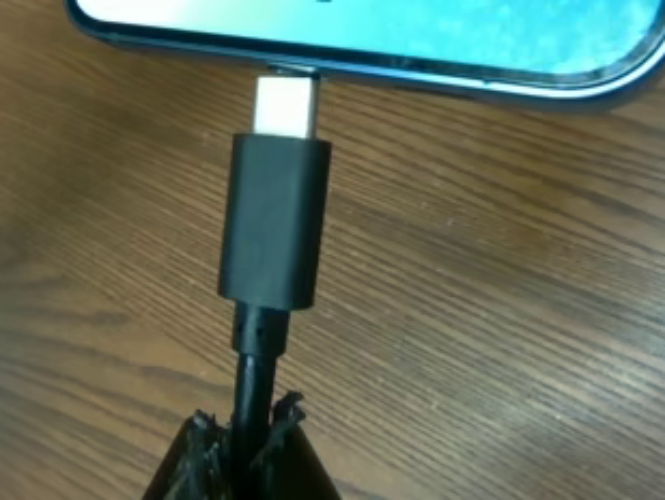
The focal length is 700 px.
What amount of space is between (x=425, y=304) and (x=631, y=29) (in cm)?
21.9

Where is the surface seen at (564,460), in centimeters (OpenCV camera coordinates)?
(7.8, 7.1, 25.1)

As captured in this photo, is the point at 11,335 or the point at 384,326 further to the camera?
the point at 11,335

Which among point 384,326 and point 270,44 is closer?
point 270,44

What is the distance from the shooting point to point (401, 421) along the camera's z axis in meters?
0.273

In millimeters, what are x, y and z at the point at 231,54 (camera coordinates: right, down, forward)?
(-12, -23, 81)

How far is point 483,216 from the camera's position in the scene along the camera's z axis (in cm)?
27.8

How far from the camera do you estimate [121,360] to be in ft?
1.067

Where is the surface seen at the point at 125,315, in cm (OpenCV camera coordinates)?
(-9.9, 3.1, 33.0)

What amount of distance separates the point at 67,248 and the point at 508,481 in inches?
9.26

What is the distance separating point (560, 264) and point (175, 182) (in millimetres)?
179

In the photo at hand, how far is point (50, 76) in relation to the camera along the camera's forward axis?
387 millimetres

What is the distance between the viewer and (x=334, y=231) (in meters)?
0.300

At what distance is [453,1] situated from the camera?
0.070 metres

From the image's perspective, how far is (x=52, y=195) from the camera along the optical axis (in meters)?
0.365

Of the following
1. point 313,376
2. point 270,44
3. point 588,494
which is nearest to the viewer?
point 270,44

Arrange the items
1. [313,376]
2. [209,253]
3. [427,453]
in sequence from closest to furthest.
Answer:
[427,453] → [313,376] → [209,253]

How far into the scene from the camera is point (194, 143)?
337 mm

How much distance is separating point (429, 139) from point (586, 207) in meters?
0.067

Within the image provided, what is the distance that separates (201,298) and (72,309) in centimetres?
7.6

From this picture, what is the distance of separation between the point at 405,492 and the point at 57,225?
0.723 feet

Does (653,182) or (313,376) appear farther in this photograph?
(313,376)

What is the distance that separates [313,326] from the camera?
294mm
